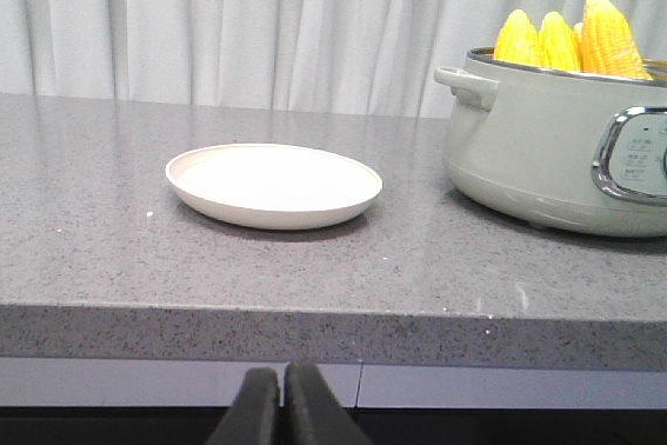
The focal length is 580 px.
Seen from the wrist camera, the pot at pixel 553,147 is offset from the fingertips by 22 cm right.
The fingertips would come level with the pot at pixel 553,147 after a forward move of 36 cm.
